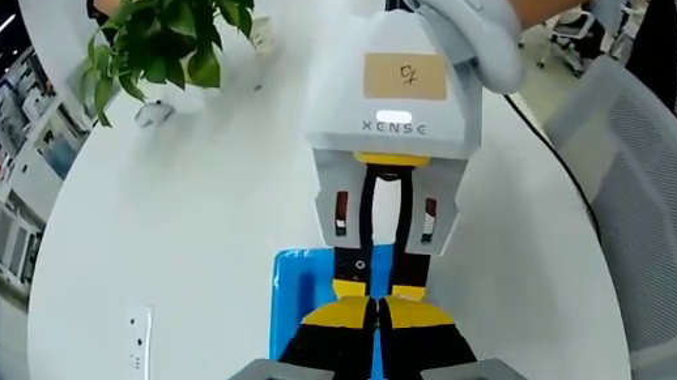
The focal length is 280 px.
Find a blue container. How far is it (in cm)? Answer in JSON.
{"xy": [301, 281], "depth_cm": 25.7}
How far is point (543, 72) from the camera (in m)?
1.731
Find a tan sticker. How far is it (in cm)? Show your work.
Location: (394, 76)
Edge pixels: (363, 77), (445, 77)
Size in pixels = 445 - 363 = 82 px
True size ≈ 2.7 cm
Distance = focal length × true size / size in pixels = 280 × 2.7 / 82 = 9.2 cm
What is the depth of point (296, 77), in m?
0.503
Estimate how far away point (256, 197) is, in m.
0.335
